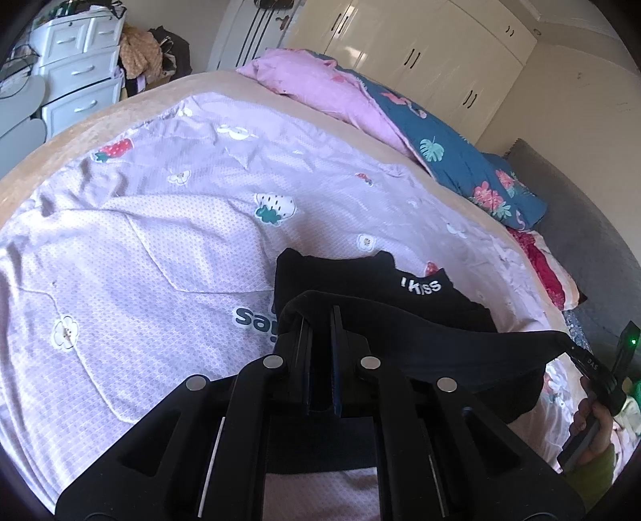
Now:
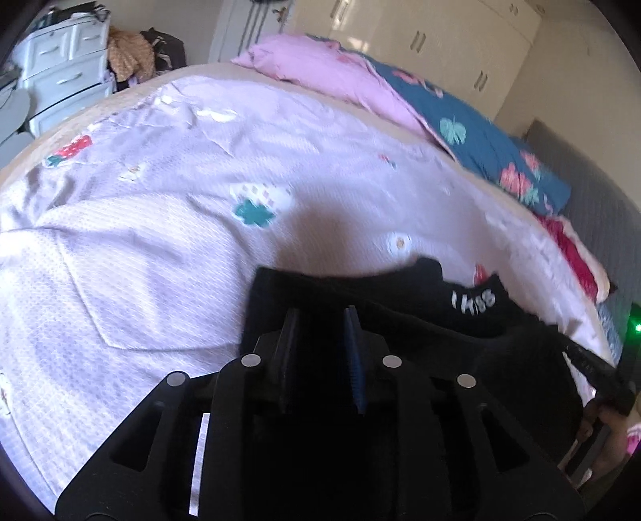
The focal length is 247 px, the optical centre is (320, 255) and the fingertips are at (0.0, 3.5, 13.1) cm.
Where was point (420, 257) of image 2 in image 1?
[380, 251]
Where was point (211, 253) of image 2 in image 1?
[244, 237]
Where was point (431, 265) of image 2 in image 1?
[386, 256]
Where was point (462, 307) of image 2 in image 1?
[410, 287]
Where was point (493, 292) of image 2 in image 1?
[440, 282]
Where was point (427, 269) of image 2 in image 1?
[383, 259]
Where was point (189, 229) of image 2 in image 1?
[229, 221]
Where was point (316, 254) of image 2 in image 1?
[308, 244]
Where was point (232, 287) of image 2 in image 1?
[258, 258]
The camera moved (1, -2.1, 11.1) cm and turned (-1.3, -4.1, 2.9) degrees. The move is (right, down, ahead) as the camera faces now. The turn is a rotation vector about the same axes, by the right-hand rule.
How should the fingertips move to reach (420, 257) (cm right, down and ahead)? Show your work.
Match in image 1: (380, 251)
Lens distortion: too large to triangulate
Estimated depth: about 23.4 cm
Right of the camera: about 10.1 cm
Down from the camera: about 0.2 cm
Offset = (right, down, depth) - fingertips = (10.1, 0.2, 23.4) - (0.0, 3.5, 13.1) = (10.1, -3.3, 10.3) cm
Would the fingertips close on that exact spot? no
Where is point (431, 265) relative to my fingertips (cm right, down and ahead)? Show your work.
Match in image 1: (386, 256)
Lens distortion: too large to triangulate
Estimated depth: about 22.5 cm
Right of the camera: about 10.9 cm
Down from the camera: about 1.0 cm
Offset = (right, down, depth) - fingertips = (10.9, 1.0, 22.5) - (0.0, 3.5, 13.1) = (10.9, -2.5, 9.4) cm
Would the fingertips close on that exact spot? no
